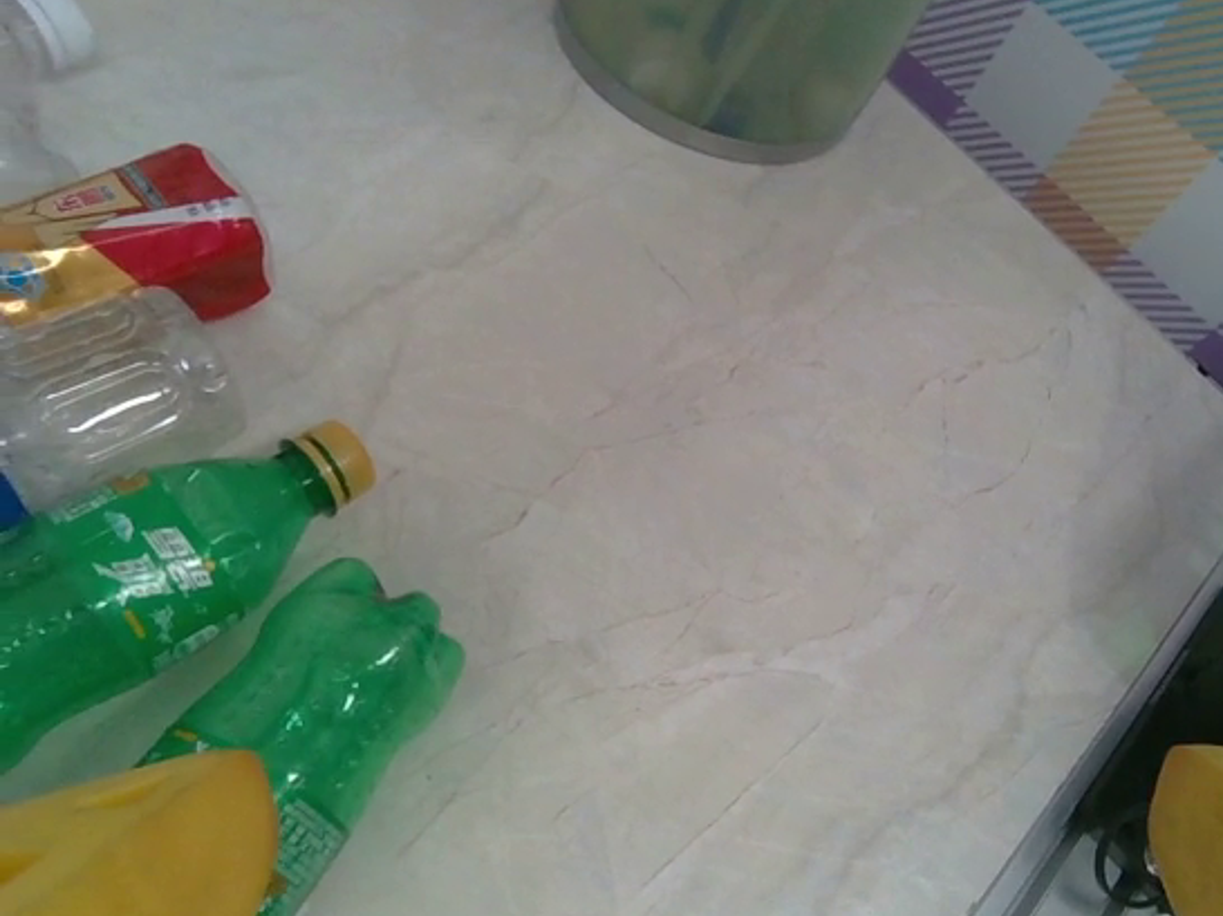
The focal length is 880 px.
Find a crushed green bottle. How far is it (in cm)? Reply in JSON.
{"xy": [314, 711], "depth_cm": 25.3}
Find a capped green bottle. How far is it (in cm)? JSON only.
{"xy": [157, 576], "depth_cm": 25.6}
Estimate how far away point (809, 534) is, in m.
0.412
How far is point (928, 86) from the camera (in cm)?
72.3
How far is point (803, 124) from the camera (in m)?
0.532
